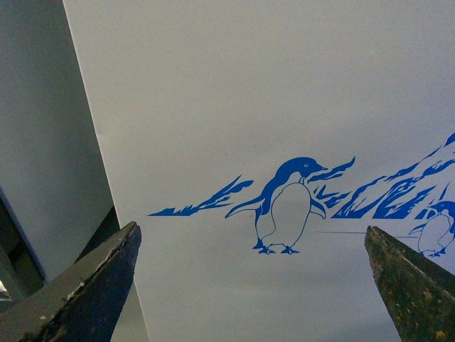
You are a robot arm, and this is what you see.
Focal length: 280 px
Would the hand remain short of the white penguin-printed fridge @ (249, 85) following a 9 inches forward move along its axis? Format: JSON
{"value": false}
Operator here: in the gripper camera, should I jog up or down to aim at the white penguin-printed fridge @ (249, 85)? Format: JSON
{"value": "up"}
